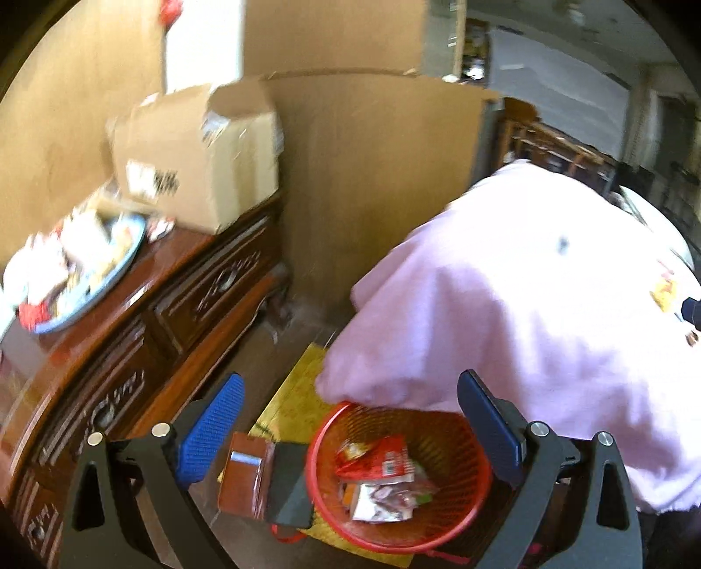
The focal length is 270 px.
1. please estimate depth for pixel (x=272, y=379)
Report lengths in metres.
About 0.667m from the camera.
2. Let me know how far beyond pixel (x=158, y=464) pixel (x=444, y=353) sits along the viewing direction. Report lengths in metres.
0.190m farther.
3. Of pixel (x=217, y=268) and pixel (x=515, y=203), which lies nearer to the camera?
Pixel (x=515, y=203) is closer to the camera.
4. I'd like the distance from the camera to pixel (x=307, y=495). Report lengths in metres.
0.342m, roughly.
5. Is pixel (x=577, y=269) at less than 0.5m from the camera?
yes
6. distance from pixel (x=515, y=203) to pixel (x=444, y=353) (metres)?
About 0.241m apart.
7. If you measured straight from pixel (x=272, y=379) to pixel (x=158, y=464) with a ruler, what would you get (metres)?
The distance is about 0.662m.
